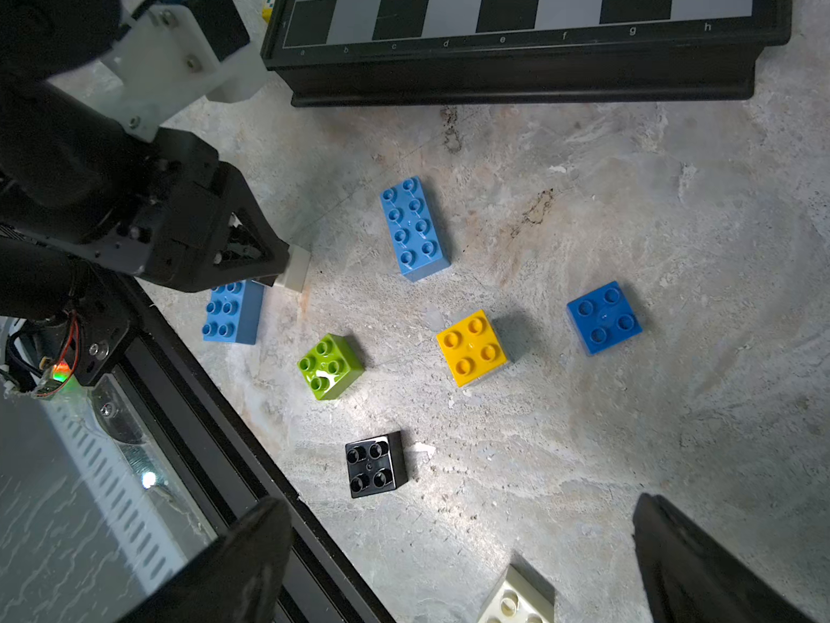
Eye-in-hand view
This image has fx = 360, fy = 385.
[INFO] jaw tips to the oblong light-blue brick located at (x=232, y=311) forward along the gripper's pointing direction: 0.18 meters.
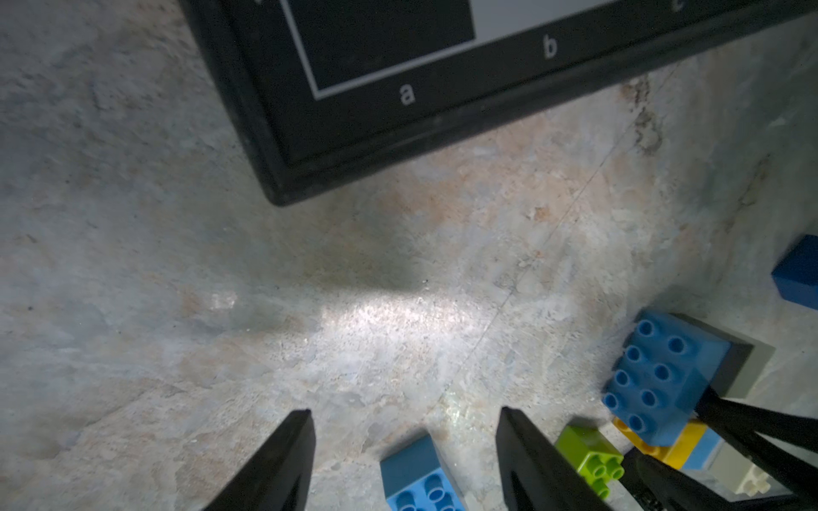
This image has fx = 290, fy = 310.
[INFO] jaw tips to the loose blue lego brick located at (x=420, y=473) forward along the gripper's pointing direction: 0.02 meters.
